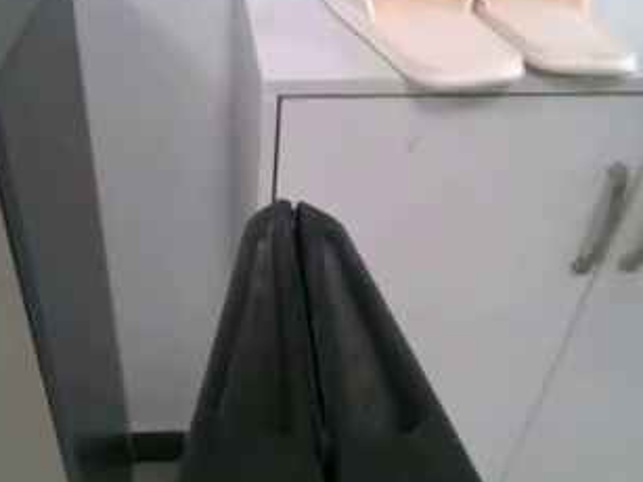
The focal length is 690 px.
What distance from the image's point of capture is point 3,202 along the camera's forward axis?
0.407 m

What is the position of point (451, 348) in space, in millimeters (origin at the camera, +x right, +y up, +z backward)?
(94, -80, -516)

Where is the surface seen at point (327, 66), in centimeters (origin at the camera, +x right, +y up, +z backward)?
(0.3, 9.7, -38.4)

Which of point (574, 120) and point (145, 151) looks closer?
point (574, 120)

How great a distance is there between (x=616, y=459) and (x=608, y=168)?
1.155 feet

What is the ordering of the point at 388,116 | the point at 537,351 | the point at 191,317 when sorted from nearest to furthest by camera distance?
the point at 388,116, the point at 537,351, the point at 191,317

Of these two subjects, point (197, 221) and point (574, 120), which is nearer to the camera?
point (574, 120)

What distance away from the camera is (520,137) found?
413 mm

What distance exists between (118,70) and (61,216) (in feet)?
0.511

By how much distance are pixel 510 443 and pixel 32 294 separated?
421 mm

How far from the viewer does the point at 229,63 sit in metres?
0.612

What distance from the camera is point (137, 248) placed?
727 millimetres

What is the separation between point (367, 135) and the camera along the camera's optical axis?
15.49 inches

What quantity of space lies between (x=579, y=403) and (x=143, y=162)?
17.75 inches

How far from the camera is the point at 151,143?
651mm

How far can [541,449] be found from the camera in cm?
63.8

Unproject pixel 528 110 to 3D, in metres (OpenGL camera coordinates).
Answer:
(0.116, 0.074, -0.403)

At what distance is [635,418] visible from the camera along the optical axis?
62.7 centimetres

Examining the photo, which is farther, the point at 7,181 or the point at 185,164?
the point at 185,164

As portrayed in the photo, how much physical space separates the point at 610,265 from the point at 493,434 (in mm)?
191

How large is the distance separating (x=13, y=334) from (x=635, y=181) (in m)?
0.425

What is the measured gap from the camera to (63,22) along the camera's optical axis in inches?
20.70

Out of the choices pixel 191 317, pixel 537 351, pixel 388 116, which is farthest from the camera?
pixel 191 317
